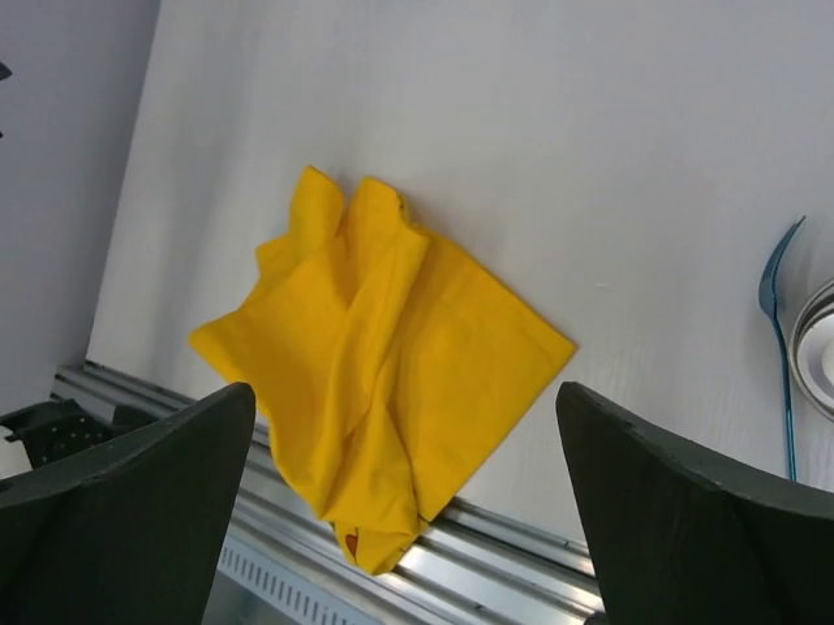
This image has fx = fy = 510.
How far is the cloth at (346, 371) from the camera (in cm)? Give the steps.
True size ≈ 23.2 cm
Opposite edges: (274, 456), (456, 244)
Size in the image = √((456 - 274)² + (456 - 244)²) = 279 px
Distance from the camera = focal length × true size / size in the image = 510 × 23.2 / 279 = 42.4 cm
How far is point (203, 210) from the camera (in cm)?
62.7
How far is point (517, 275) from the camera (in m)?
0.389
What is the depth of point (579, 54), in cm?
38.5
